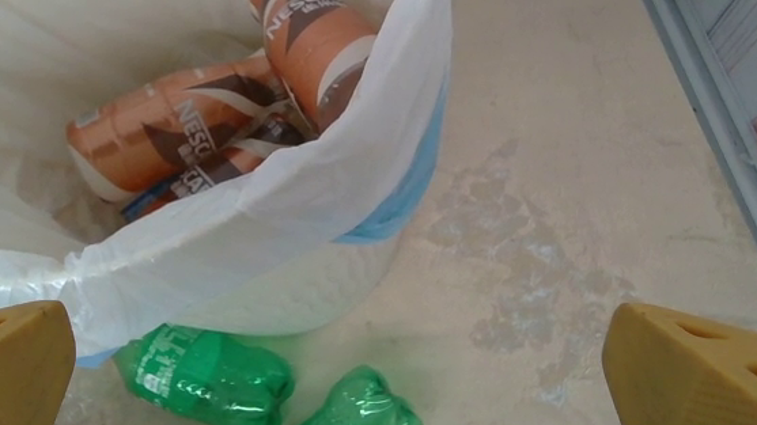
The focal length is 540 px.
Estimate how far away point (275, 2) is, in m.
0.307
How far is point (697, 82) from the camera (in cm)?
50.8
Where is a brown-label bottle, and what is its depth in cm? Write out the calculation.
Pixel: (166, 125)
Edges: (157, 80), (198, 162)
Size in pixels = √((198 - 157)² + (162 - 80)²) = 92 px
Actual size ≈ 5.5 cm
Depth = focal length × actual size / size in pixels = 540 × 5.5 / 92 = 32.3 cm
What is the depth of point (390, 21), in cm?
16.4
